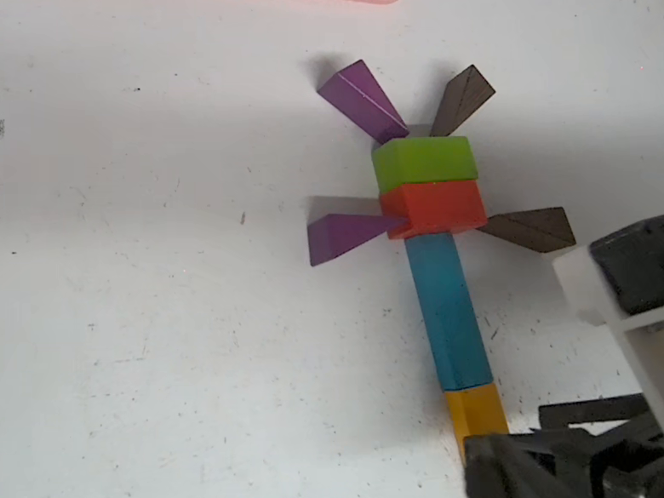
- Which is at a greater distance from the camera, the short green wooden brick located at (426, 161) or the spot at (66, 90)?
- the short green wooden brick located at (426, 161)
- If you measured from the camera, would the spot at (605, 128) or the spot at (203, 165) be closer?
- the spot at (203, 165)
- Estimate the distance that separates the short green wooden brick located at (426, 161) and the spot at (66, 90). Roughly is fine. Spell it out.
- twenty-four centimetres
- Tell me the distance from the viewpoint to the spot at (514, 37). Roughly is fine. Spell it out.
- fifty-three centimetres
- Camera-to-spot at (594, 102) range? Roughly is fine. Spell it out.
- fifty-five centimetres
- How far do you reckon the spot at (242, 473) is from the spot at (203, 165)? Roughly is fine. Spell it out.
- seventeen centimetres
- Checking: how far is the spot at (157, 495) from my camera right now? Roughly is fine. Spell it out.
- thirty-one centimetres
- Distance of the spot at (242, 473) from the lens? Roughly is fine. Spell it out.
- thirty-four centimetres
